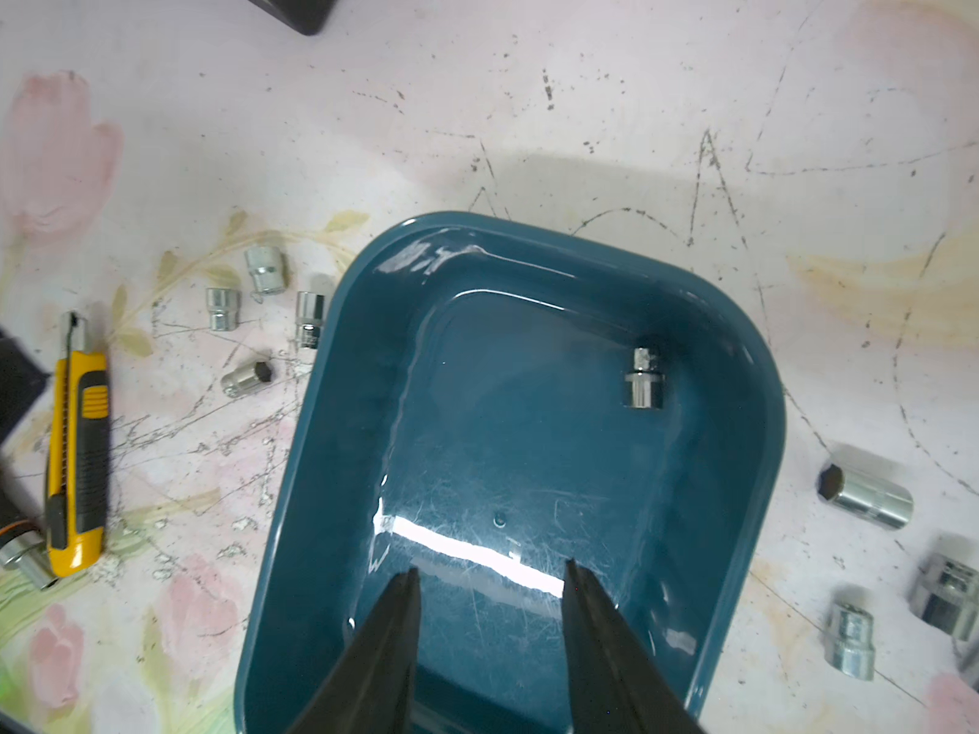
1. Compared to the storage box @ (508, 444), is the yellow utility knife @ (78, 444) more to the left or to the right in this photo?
Left
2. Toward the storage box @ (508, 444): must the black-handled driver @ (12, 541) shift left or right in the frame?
Right
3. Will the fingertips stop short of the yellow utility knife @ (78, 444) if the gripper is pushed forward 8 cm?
Yes
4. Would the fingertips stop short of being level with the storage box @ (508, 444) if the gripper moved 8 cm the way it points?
Yes
